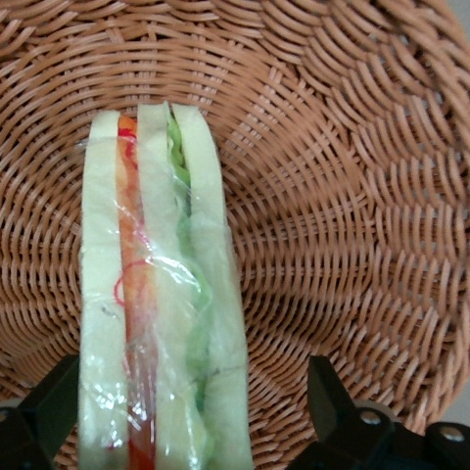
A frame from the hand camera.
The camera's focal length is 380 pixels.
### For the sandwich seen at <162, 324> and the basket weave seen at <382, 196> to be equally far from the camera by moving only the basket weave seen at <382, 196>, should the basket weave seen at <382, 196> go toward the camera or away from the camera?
toward the camera

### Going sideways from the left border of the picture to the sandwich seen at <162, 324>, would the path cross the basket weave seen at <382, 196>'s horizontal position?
no

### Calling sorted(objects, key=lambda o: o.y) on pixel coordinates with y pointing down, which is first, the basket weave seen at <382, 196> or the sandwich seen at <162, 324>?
the basket weave

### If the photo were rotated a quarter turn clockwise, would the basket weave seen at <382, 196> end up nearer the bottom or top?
bottom

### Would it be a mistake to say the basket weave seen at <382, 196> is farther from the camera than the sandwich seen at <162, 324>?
no

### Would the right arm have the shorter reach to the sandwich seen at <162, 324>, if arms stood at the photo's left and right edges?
no

